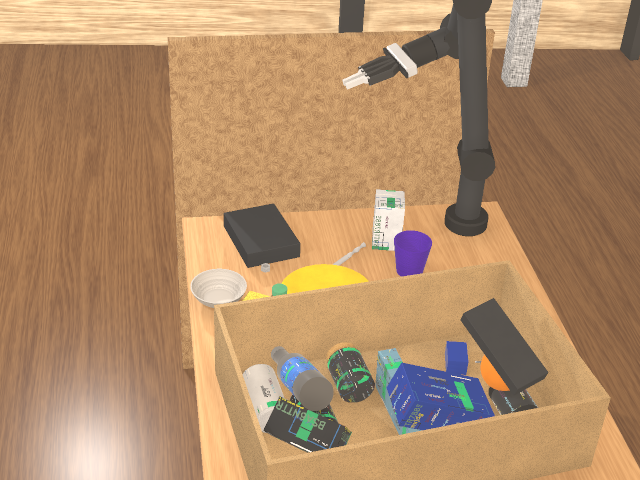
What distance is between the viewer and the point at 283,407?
66.43 inches

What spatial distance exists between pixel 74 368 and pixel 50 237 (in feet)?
2.218

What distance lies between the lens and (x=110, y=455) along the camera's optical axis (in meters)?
2.709

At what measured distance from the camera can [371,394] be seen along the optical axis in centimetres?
195.1

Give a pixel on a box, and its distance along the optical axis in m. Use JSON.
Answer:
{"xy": [387, 218], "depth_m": 2.287}

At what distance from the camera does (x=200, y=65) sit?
243.6cm

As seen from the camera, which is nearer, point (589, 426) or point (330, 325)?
point (589, 426)

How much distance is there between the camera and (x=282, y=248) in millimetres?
2267

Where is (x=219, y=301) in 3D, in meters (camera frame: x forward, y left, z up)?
(2.156, 0.212, -0.130)

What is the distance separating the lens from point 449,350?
79.23 inches

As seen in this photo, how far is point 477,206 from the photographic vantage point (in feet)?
7.793

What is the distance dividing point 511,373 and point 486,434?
5.71 inches

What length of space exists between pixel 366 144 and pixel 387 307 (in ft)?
2.419

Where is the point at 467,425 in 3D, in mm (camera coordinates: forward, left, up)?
(1665, -240, -302)

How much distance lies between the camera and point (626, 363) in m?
3.096

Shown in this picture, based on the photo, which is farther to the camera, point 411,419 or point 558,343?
point 558,343

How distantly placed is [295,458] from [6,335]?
1740 millimetres

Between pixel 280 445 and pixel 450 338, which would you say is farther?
pixel 450 338

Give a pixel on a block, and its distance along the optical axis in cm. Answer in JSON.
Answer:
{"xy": [456, 357], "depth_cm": 199.7}
